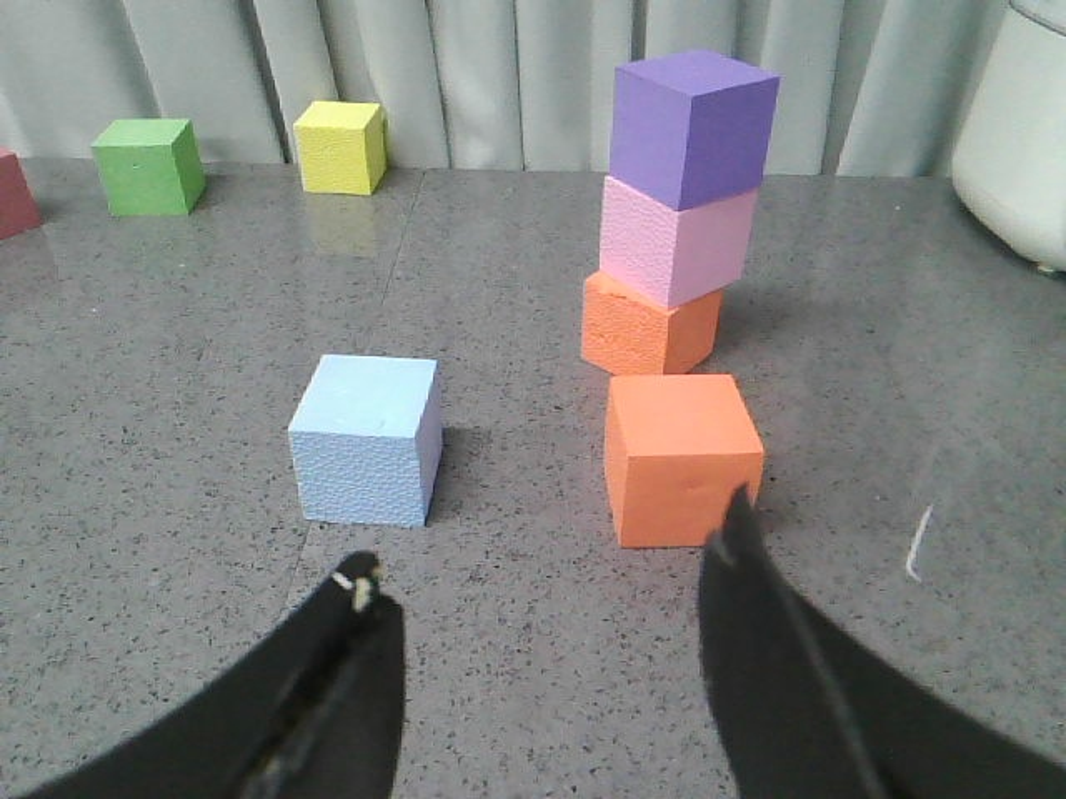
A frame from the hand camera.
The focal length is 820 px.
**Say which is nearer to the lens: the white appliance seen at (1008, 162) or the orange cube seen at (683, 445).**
the orange cube

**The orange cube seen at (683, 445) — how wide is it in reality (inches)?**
approx. 3.1 inches

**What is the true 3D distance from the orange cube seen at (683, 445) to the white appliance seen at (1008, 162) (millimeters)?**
approx. 413 millimeters

